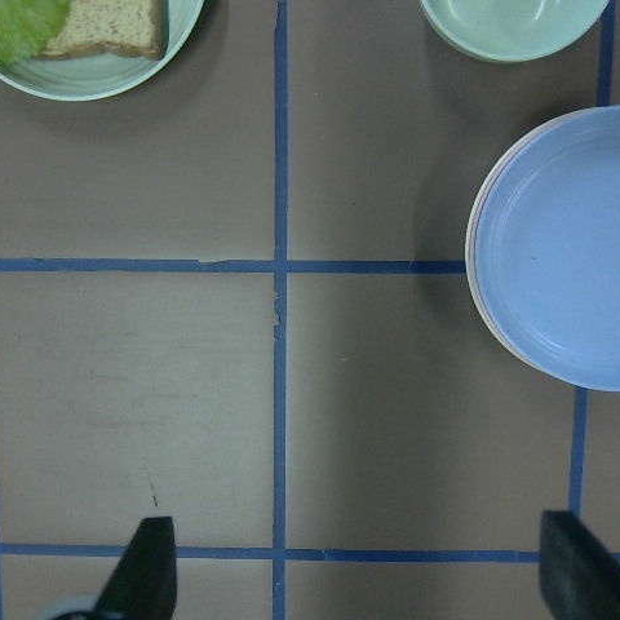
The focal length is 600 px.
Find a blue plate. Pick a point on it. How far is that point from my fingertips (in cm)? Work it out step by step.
Where the fingertips would meet: at (353, 526), depth ≈ 16.0 cm
Blue plate: at (594, 255), depth ≈ 45.8 cm
Ahead = object depth - fingertip depth = 45.8 - 16.0 = 29.8 cm
Right of the fingertips ≈ 20.7 cm
Down from the fingertips ≈ -10.0 cm
Straight-line distance = √(ahead² + right² + down²) = √(29.8² + 20.7² + (-10.0)²) = 37.6 cm
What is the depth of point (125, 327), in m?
0.482
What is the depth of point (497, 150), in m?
0.459
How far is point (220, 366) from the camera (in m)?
0.484
